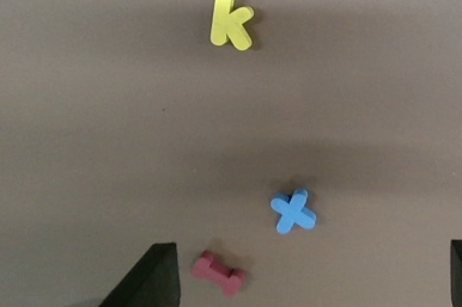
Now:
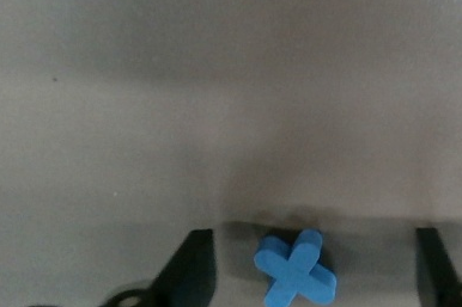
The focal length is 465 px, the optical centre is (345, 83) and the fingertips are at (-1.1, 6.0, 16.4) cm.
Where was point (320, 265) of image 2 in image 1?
[306, 207]
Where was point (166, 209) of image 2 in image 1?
[222, 175]
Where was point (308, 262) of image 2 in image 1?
[299, 204]
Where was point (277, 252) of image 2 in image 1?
[283, 199]
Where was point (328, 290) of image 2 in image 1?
[311, 220]
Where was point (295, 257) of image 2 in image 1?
[292, 202]
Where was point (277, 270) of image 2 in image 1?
[283, 209]
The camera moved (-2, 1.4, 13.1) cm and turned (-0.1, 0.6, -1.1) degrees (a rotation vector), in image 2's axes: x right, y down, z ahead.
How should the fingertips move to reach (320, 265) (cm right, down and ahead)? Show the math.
Match in image 1: (306, 207)
Lens distortion: small
With the camera's turn undone = (306, 207) rotated by (0.1, -0.6, 1.1) degrees = (299, 205)
Shift in y = 205 - 265 = -60 px
Pixels from centre = 205 - 83 = 122 px
Depth = (focal length * move down - pixels from centre * move ahead) / shift = (465 * 1.4 - 122 * 13.1) / (-60) = (651 - 1598.2) / (-60) = -947.2 / (-60) = 15.8 cm
Right of the camera = (x - centre x) * depth / focal length = (320 - 345) * 15.8 / 465 = -0.8 cm
Down from the camera = (y - centre y) * depth / focal length = (265 - 83) * 15.8 / 465 = 6.2 cm
Offset = (right, down, depth) - fingertips = (-0.8, 6.2, 15.8) - (-1.1, 6.0, 16.4) = (0.3, 0.2, -0.6) cm
Would the fingertips close on that exact spot? yes
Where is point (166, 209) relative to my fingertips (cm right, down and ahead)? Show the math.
Match in image 1: (222, 175)
Lens distortion: small
With the camera's turn undone = (222, 175) rotated by (0.1, -0.6, 1.1) degrees = (215, 172)
Shift in x = 215 - 166 = 49 px
Pixels from centre = 215 - 345 = -130 px
Depth = (focal length * move right - pixels from centre * move ahead) / shift = (465 * (-2) - (-130) * 13.1) / 49 = (-930 - (-1703)) / 49 = 773 / 49 = 15.8 cm
Right of the camera = (x - centre x) * depth / focal length = (166 - 345) * 15.8 / 465 = -6.1 cm
Down from the camera = (y - centre y) * depth / focal length = (209 - 83) * 15.8 / 465 = 4.3 cm
Offset = (right, down, depth) - fingertips = (-6.1, 4.3, 15.8) - (-1.1, 6.0, 16.4) = (-5.0, -1.7, -0.6) cm
Would the fingertips close on that exact spot? maybe
